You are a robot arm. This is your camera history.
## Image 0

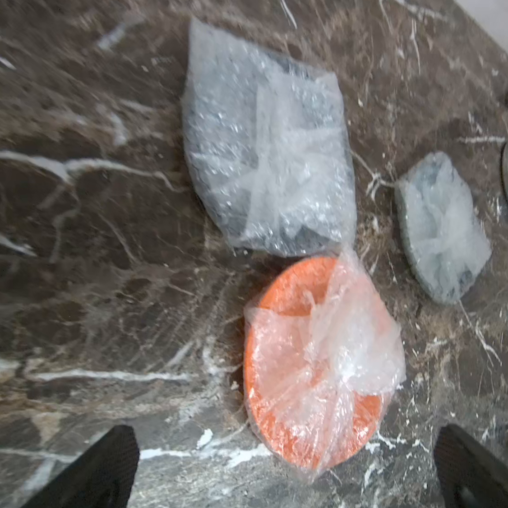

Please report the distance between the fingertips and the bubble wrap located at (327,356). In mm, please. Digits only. 124
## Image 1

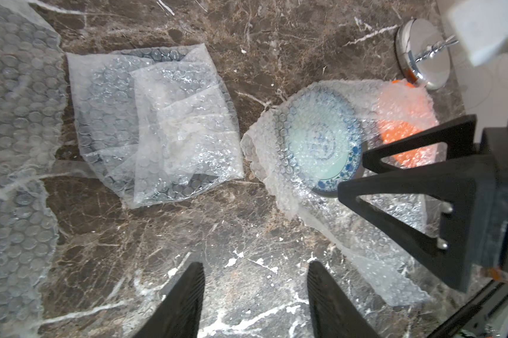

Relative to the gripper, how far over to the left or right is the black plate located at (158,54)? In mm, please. left by 100
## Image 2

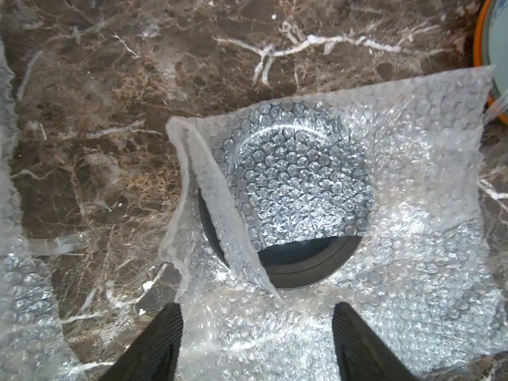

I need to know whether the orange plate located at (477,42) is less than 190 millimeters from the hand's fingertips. no
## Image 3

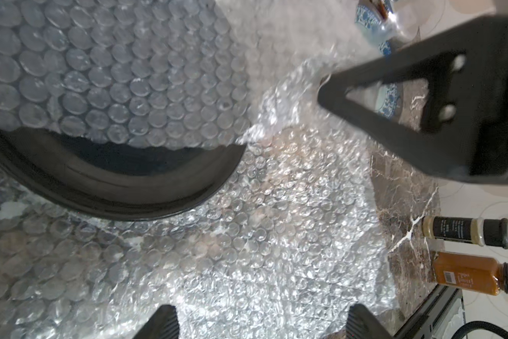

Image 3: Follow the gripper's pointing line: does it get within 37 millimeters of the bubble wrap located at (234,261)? no
